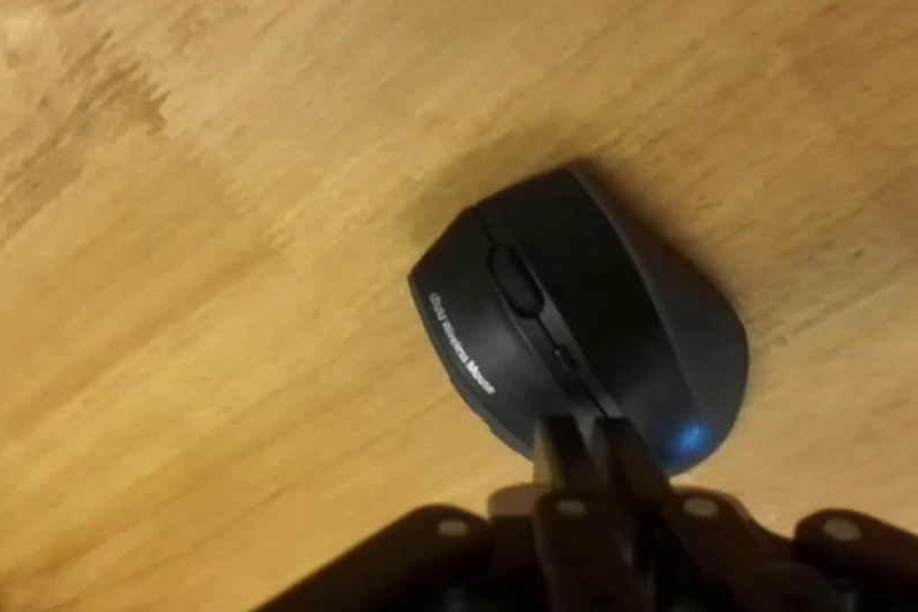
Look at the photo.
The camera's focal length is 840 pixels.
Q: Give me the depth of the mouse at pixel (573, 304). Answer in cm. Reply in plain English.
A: The estimated depth of the mouse at pixel (573, 304) from the camera is 19.7 cm.
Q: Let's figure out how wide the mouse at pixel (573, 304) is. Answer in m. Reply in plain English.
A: Width-wise, the mouse at pixel (573, 304) comes in at 0.089 m.
